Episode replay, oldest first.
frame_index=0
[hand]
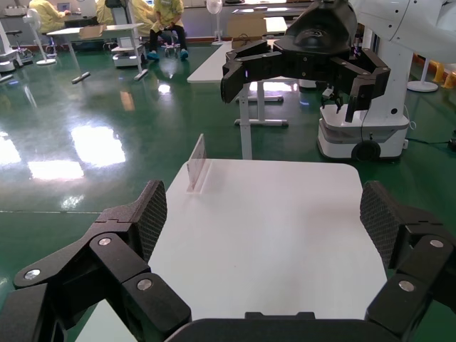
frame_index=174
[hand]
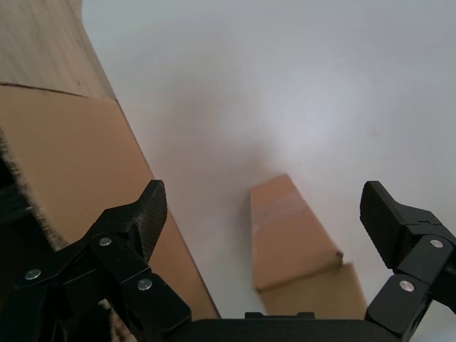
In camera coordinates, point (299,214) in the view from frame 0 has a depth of 817 millimetres.
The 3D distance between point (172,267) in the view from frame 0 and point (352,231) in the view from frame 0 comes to 445 millimetres.
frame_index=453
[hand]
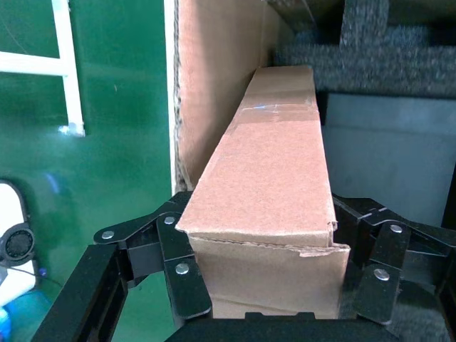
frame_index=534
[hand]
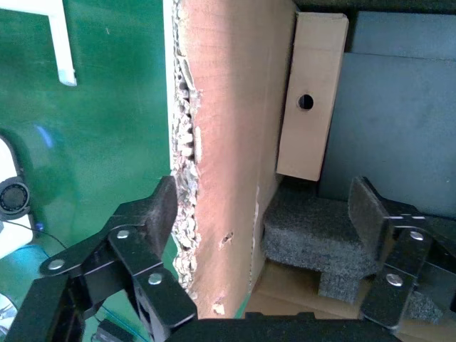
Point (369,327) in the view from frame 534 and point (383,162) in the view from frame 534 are 318 millimetres apart.
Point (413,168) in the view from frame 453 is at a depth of 357 millimetres.
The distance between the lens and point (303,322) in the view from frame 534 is 71 millimetres.
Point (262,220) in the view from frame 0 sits 797 millimetres from the camera.
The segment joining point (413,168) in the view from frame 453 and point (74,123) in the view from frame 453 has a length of 1431 millimetres.
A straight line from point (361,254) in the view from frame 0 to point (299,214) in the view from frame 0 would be 185 millimetres long.
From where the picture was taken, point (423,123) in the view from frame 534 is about 315 millimetres away.
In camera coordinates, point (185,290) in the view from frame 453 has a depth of 88 millimetres.
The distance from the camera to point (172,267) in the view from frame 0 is 674 millimetres.
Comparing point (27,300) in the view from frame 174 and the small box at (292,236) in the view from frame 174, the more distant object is the small box at (292,236) in the view from frame 174.
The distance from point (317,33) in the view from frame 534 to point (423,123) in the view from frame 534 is 147 millimetres.
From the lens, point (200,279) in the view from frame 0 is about 647 millimetres away.
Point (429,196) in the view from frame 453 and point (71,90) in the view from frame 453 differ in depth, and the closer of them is point (429,196) in the view from frame 453.
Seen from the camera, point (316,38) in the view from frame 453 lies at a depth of 435 millimetres.
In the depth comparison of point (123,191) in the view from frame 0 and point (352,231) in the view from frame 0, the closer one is point (352,231) in the view from frame 0.
